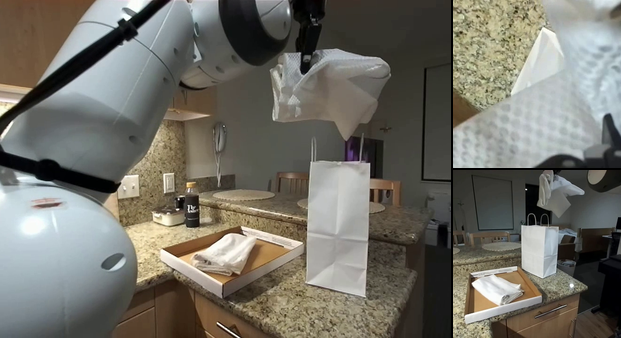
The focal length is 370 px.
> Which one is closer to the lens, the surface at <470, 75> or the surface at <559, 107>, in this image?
surface at <559, 107>
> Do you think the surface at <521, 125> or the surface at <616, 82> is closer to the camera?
surface at <616, 82>
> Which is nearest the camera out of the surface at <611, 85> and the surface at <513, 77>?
surface at <611, 85>
